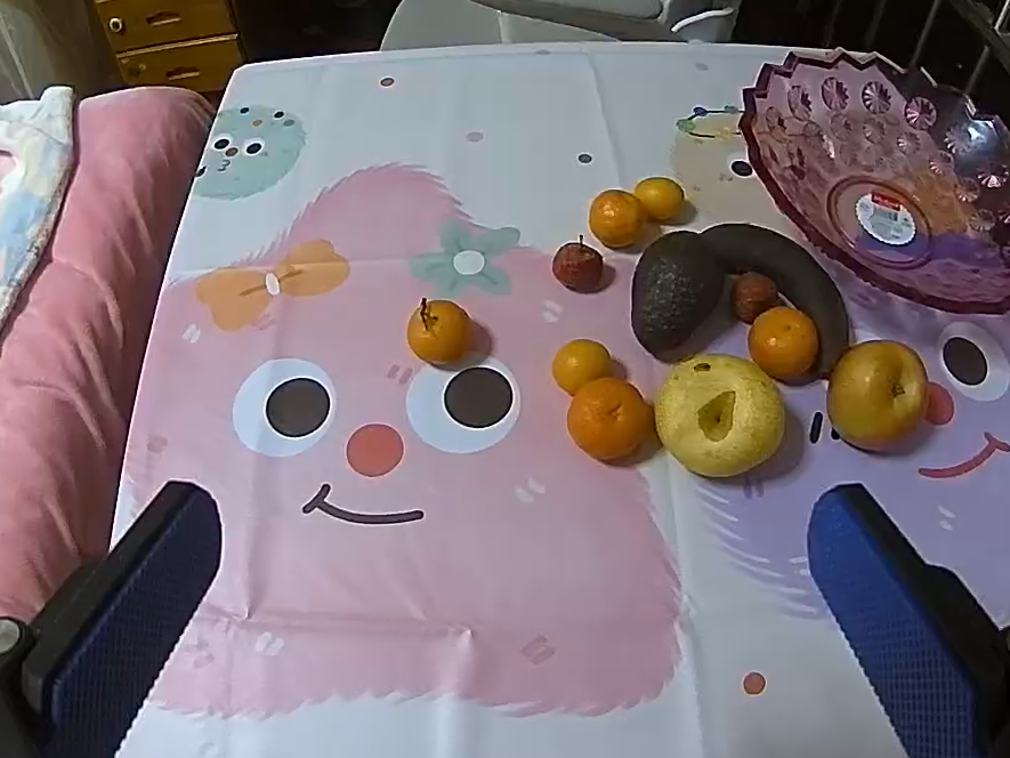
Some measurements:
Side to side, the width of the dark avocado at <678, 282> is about 7.2 cm.
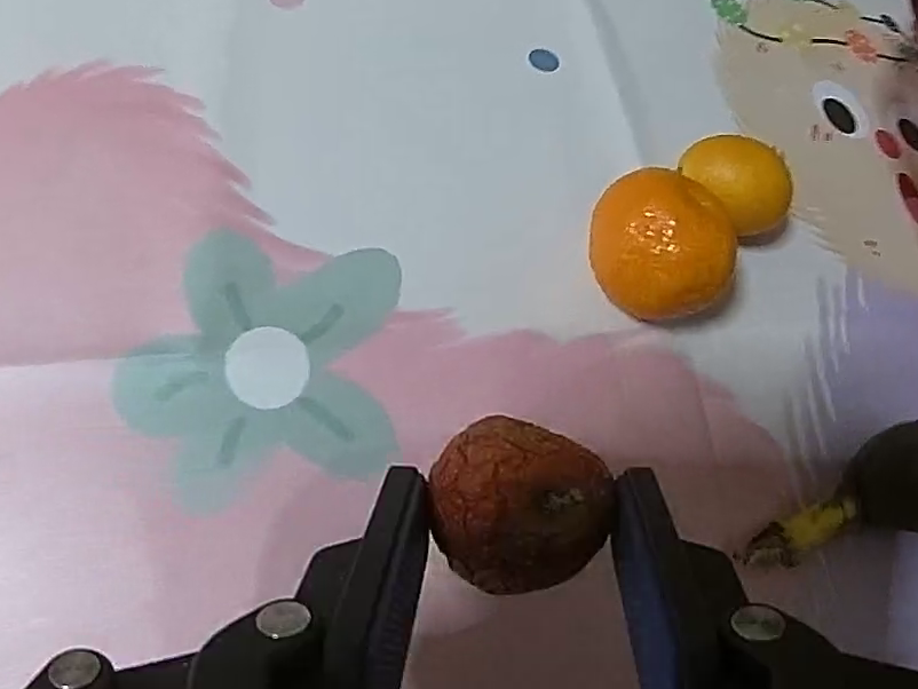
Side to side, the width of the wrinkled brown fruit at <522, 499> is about 2.8 cm.
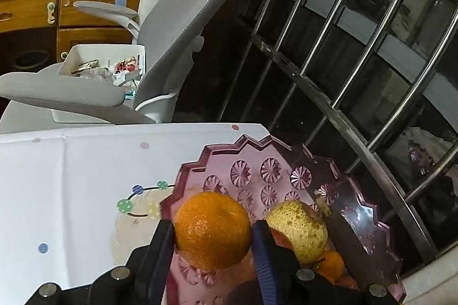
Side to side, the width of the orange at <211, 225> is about 3.5 cm.
